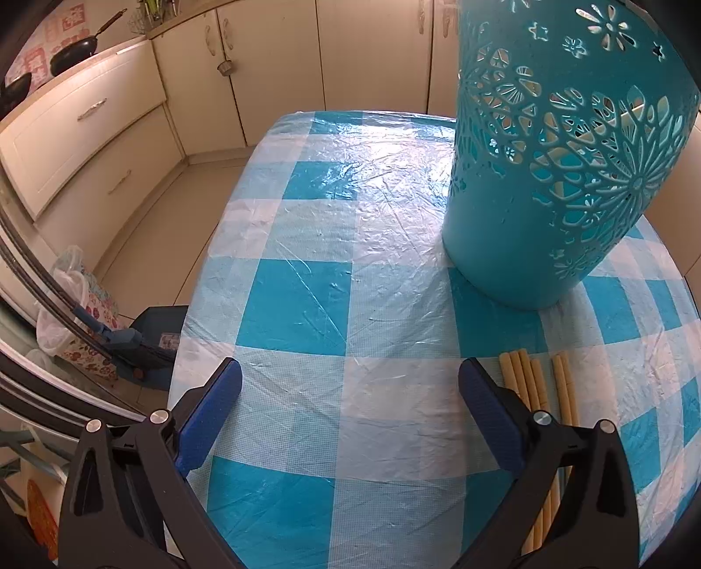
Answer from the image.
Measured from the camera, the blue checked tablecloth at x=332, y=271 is 0.15 meters away.
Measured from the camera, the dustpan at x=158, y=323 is 0.59 meters away.
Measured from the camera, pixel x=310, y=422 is 0.10 meters away.
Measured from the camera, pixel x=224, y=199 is 0.90 meters away.
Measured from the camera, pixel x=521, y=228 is 0.09 meters away.
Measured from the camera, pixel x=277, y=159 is 0.22 meters away.
